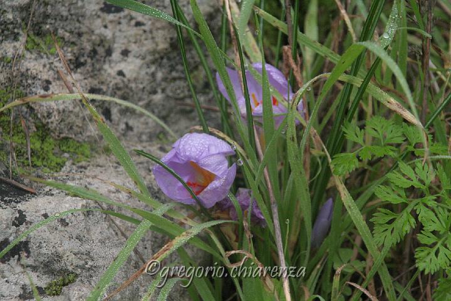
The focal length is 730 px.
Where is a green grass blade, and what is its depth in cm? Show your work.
Pixel: (89, 96)
Opposite edges: (0, 108), (173, 132)
Apparent span = √((173 − 0)² + (132 − 108)²) = 175 px
True span ≈ 8.3 cm
Distance = focal length × true span / apparent span = 730 × 8.3 / 175 = 34.6 cm
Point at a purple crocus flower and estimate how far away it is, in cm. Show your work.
Pixel: (259, 91)
Opposite edges: (216, 78), (302, 104)
Apparent span = √((302 − 216)² + (104 − 78)²) = 90 px
True span ≈ 5.1 cm
Distance = focal length × true span / apparent span = 730 × 5.1 / 90 = 41.4 cm
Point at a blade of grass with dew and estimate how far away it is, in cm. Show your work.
Pixel: (338, 182)
Opposite edges: (323, 86), (387, 293)
Apparent span = √((387 − 323)² + (293 − 86)²) = 217 px
True span ≈ 10.4 cm
Distance = focal length × true span / apparent span = 730 × 10.4 / 217 = 35.0 cm
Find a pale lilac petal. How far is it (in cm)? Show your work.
Pixel: (201, 147)
Opposite edges: (173, 147), (231, 147)
Apparent span = 231 − 173 = 58 px
True span ≈ 2.8 cm
Distance = focal length × true span / apparent span = 730 × 2.8 / 58 = 35.2 cm
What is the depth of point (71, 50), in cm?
42.5
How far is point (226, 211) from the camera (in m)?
0.382
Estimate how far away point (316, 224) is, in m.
0.396
